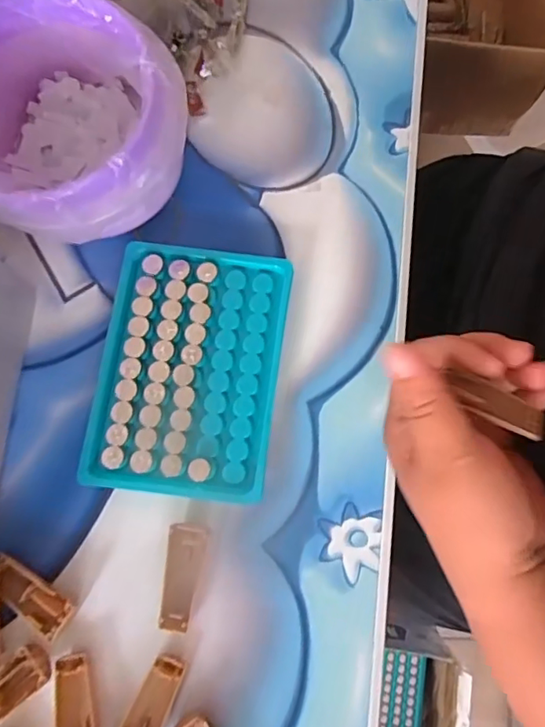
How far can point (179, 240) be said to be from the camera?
0.313 meters

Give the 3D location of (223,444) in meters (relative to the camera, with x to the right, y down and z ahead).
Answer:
(-0.024, 0.041, 0.302)

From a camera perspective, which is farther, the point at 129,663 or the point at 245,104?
the point at 245,104

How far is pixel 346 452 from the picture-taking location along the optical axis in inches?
11.98

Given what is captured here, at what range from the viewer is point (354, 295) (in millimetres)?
315

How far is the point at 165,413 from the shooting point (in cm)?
30.3

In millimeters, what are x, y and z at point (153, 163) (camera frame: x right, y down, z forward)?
(-56, -97, 258)

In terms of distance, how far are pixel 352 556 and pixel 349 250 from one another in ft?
0.565

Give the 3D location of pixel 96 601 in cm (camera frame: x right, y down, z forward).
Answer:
(-8.6, 11.8, 30.7)

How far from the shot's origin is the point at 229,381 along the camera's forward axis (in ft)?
1.004

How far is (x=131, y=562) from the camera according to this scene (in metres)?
0.309

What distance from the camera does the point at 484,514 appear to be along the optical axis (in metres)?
0.219

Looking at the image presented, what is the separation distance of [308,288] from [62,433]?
0.157 m

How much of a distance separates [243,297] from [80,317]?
0.095m

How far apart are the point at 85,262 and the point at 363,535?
0.222m

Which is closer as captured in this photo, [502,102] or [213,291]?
[213,291]

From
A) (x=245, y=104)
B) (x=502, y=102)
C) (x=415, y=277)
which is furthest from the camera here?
(x=502, y=102)

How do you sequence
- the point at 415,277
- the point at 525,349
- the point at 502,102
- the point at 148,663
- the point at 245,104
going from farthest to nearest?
the point at 502,102
the point at 415,277
the point at 245,104
the point at 148,663
the point at 525,349

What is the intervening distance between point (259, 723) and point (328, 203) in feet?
0.925

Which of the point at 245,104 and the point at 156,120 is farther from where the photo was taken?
the point at 245,104

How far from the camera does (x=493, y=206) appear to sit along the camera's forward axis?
0.369 meters

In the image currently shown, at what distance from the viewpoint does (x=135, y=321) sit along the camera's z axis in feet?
1.005

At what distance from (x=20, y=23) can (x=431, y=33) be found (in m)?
0.484
